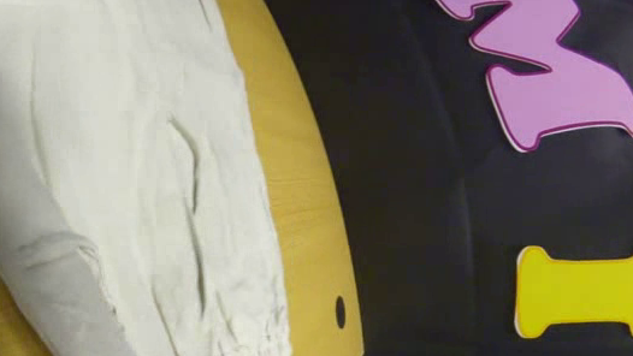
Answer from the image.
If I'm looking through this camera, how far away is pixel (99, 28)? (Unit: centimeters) 21.1 centimetres
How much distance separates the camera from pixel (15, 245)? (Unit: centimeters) 11.0 centimetres
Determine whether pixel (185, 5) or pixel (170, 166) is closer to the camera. Pixel (170, 166)
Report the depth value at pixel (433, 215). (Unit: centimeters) 68.3 centimetres
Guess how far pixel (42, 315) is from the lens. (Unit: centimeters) 10.6 centimetres
